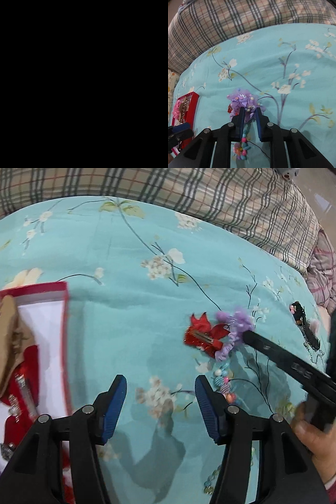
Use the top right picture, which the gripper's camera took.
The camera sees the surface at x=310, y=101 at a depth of 9.5 cm.
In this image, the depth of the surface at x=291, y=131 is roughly 6.3 cm.
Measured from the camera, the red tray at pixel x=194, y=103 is 21.3 cm away.
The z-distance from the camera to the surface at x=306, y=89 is 10.7 cm.
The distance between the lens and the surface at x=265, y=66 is 16.9 cm.
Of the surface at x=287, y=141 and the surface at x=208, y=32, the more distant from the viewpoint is the surface at x=208, y=32.
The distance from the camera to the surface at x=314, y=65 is 11.1 cm.
